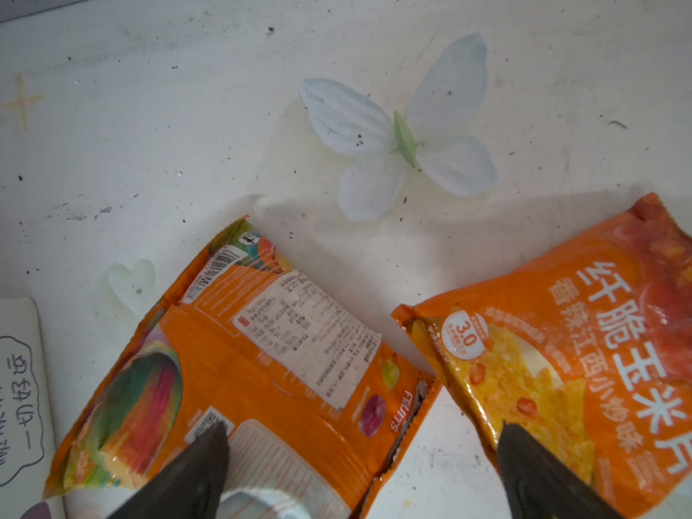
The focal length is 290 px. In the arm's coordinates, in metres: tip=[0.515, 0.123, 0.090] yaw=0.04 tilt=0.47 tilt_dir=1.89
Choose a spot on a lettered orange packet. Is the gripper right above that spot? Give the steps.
Lettered orange packet: at (600, 348)
Where the gripper would land: (369, 400)
Error right in the picture ~ 0.096 m
Error up in the picture ~ 0.020 m
Picture right, in the arm's axes = (cos(yaw), sin(yaw)) = (cos(0.04), sin(0.04)) = (0.999, 0.040)
Picture up, in the arm's axes = (-sin(yaw), cos(yaw)) = (-0.040, 0.999)
Move = error right * picture right + error up * picture up = 0.096 * (0.999, 0.040) + 0.020 * (-0.040, 0.999) = (0.095, 0.024) m
New position = tip + move = (0.515, 0.123) + (0.095, 0.024) = (0.610, 0.147) m
Length of the move = sqrt(0.095**2 + 0.024**2) = 0.098 m
Lined up (within 0.02 m)? 0.098 >= 0.02, so no
